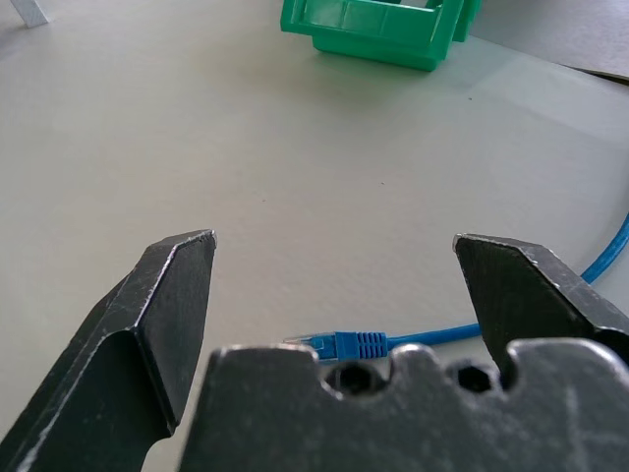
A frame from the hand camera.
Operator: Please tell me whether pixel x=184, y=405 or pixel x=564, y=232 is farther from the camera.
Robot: pixel x=564, y=232
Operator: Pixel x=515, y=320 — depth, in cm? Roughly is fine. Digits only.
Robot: 8
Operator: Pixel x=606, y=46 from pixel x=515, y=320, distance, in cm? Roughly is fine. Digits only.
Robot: 26
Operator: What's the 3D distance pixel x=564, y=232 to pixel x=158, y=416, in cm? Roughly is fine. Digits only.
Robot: 18
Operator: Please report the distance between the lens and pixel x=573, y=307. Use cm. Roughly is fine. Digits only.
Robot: 6
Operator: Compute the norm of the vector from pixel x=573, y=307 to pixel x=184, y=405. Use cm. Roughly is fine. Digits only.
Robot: 7
